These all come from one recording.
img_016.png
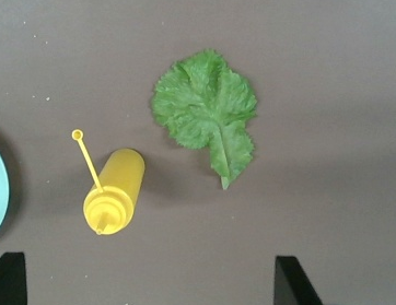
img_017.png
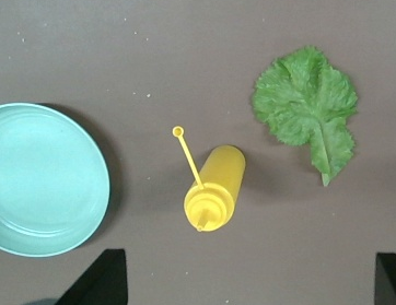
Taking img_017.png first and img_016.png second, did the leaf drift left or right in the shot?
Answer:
Left
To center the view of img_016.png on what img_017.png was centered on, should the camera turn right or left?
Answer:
Left
